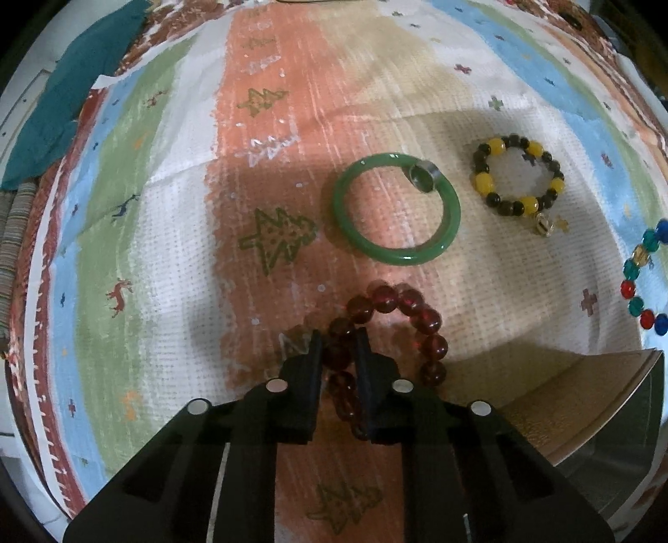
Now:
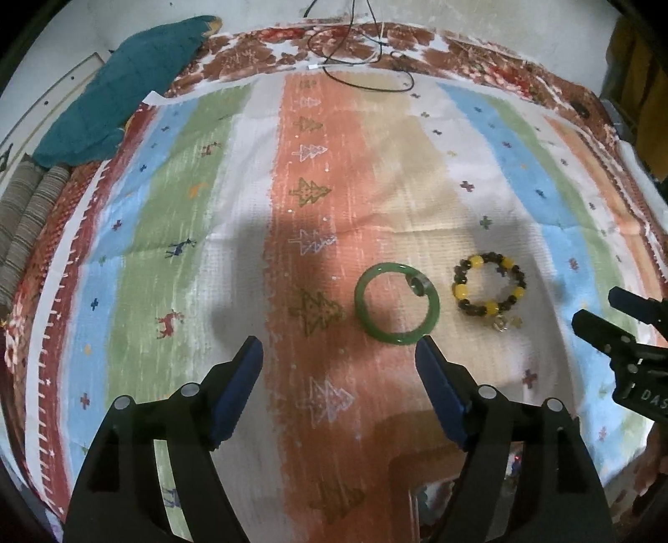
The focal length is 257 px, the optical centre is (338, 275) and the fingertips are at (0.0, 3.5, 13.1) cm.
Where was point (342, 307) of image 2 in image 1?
[314, 223]
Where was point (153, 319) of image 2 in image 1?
[105, 296]
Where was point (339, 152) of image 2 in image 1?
[295, 54]
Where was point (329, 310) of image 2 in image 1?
[296, 230]
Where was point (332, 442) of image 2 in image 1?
[327, 431]
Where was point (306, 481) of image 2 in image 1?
[297, 486]
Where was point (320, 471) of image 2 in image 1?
[315, 471]
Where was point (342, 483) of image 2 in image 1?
[349, 482]
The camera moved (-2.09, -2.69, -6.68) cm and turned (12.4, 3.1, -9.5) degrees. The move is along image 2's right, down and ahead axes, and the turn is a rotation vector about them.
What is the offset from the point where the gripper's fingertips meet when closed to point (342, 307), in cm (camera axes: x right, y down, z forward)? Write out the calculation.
Same point in image 1: (314, 223)
Lens distortion: small
With the camera's turn undone = (314, 223) rotated by (-12.4, -3.1, 9.5) degrees = (305, 275)
Disparity in x = 305 − 342 = -37 px
Pixels from centre = 305 − 338 = -33 px
Depth = (focal length × move right − pixels from centre × move ahead) / disparity = (257 × (-2.09) − (-33) × (-6.68)) / (-37) = (-537.13 − 220.44) / (-37) = -757.57 / (-37) = 20.5 cm
Right of the camera = (x − centre x) × depth / focal length = (342 − 338) × 20.5 / 257 = 0.3 cm
Down from the camera = (y − centre y) × depth / focal length = (307 − 275) × 20.5 / 257 = 2.6 cm
From the fingertips = (right, down, depth) − fingertips = (0.3, 2.6, 20.5) − (0.0, 3.5, 13.1) = (0.3, -0.9, 7.4) cm
Between the fingers? no
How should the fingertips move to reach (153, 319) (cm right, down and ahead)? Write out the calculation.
Same point in image 1: (105, 296)
Lens distortion: too large to triangulate
Estimated depth ≈ 19.4 cm
Right of the camera ≈ -17.4 cm
Down from the camera ≈ 4.1 cm
From the fingertips = (right, down, depth) − fingertips = (-17.4, 4.1, 19.4) − (0.0, 3.5, 13.1) = (-17.4, 0.6, 6.3) cm
Between the fingers? no
